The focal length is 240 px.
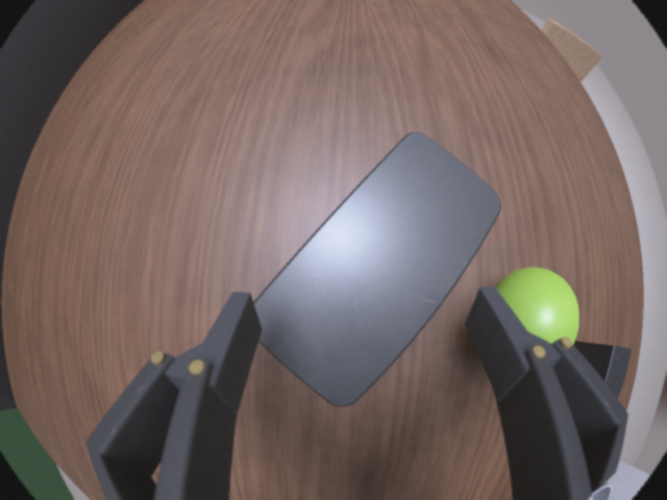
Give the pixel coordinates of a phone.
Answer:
[376, 270]

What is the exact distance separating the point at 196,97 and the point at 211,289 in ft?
0.56

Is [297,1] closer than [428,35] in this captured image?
No

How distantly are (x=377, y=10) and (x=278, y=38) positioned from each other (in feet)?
0.40

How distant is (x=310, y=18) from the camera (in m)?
0.18

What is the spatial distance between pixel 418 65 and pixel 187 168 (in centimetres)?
20.3

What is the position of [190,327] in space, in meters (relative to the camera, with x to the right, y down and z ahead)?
(-0.088, 0.048, 0.126)

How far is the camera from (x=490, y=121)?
14.1 centimetres

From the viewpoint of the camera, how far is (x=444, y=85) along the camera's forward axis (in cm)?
14.8

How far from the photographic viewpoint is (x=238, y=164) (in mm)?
143

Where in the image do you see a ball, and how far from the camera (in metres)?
(542, 302), 0.070 metres

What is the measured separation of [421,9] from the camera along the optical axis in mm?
177

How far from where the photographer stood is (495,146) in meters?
0.14

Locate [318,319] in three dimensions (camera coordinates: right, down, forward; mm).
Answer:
(-7, 34, 115)

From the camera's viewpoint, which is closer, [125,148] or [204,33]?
[125,148]

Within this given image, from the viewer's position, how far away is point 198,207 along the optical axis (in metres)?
0.14

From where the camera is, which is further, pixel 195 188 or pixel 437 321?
pixel 195 188

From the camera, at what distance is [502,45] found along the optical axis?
163 mm

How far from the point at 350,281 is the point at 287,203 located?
58 millimetres
